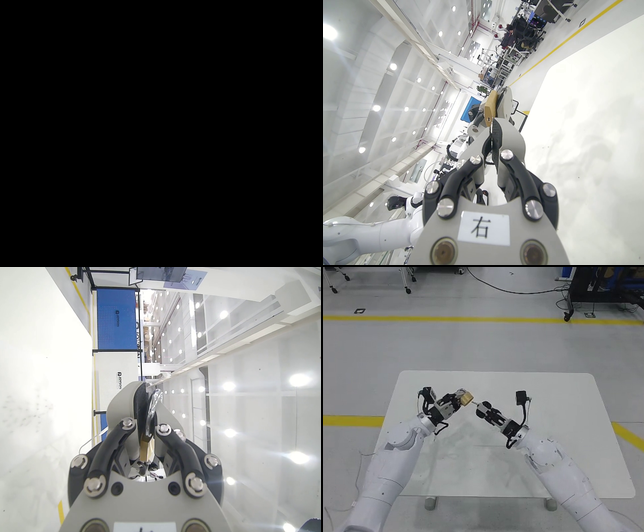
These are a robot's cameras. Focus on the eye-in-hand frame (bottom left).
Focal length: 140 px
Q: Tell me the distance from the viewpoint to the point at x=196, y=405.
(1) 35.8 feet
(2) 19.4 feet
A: 2
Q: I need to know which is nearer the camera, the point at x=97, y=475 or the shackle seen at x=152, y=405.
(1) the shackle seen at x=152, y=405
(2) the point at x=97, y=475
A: 2
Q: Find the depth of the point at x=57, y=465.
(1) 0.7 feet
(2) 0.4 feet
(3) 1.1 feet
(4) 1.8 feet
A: 3
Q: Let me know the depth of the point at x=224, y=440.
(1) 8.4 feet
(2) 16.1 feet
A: 2
